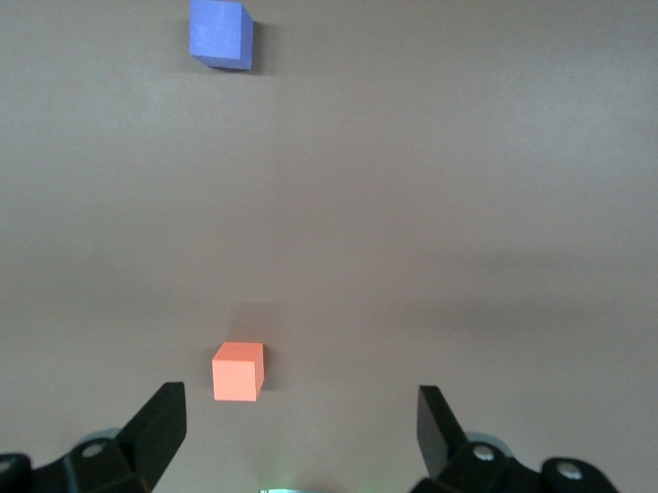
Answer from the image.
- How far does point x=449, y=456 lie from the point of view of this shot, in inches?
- 4.6 inches
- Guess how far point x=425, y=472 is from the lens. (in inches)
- 25.7 inches
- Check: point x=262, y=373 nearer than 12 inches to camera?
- No
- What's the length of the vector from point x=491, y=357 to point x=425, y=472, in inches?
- 9.0 inches
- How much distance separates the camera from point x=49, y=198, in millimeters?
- 563 millimeters
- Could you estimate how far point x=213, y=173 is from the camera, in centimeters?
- 55.1 centimeters
